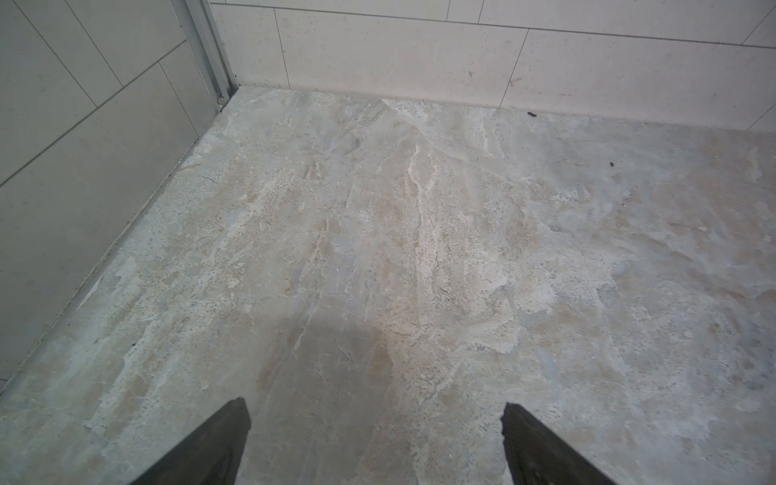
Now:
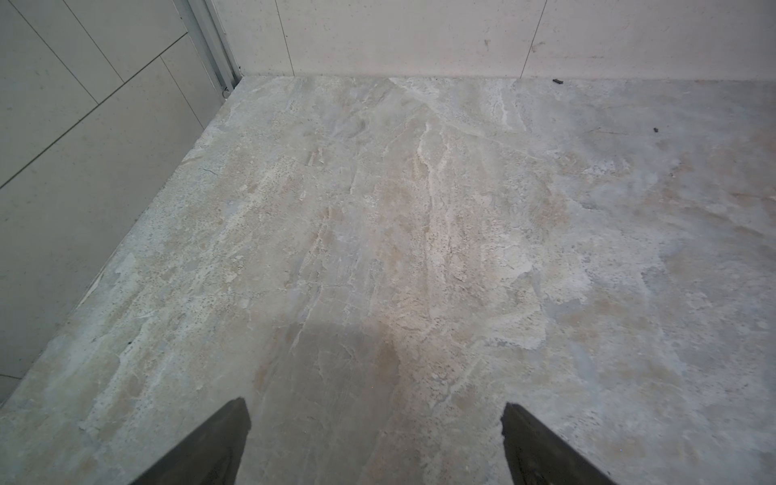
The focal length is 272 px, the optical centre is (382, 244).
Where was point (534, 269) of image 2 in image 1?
[508, 283]
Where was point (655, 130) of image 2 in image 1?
[611, 164]
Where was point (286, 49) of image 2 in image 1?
[284, 63]
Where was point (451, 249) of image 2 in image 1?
[438, 263]
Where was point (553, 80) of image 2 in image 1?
[528, 113]
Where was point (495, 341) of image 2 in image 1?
[475, 346]
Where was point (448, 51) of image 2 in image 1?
[436, 79]
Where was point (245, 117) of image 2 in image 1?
[243, 126]
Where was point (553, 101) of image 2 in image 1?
[528, 132]
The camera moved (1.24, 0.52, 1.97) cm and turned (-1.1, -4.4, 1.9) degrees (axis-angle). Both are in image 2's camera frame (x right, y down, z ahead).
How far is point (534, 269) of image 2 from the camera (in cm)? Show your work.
In image 1: (508, 283)
Lens distortion: small
Corrected for the turn = (508, 283) rotated by (1.1, 4.4, -1.9) degrees = (535, 274)
Disparity in y = 274 − 269 = 5 px, too small to triangulate
Estimated depth ≈ 18.6 cm
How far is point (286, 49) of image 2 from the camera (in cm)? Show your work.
In image 1: (284, 63)
Lens distortion: small, but non-square pixels can throw off triangulation
Estimated depth ≈ 34.9 cm
